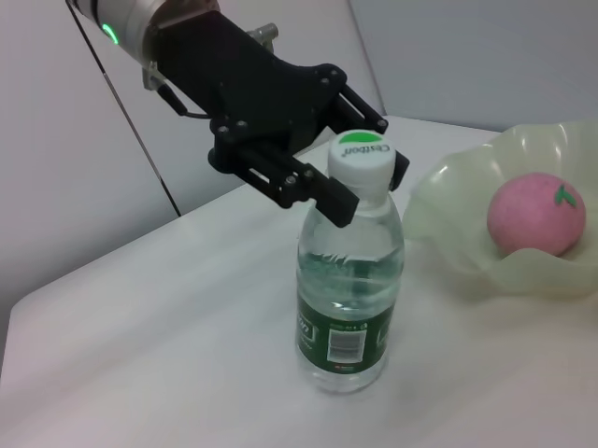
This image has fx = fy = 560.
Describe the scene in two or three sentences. A black robotic gripper is positioned around the white cap of a clear plastic bottle with a green label, which stands on a white table. To the right is a pale green bowl with a wavy rim holding a pink, peach-like item. Pale grey panels stand behind the table.
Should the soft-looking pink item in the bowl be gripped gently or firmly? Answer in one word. Gently
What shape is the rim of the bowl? Wavy and scalloped
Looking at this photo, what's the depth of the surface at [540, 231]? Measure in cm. 38.7 cm
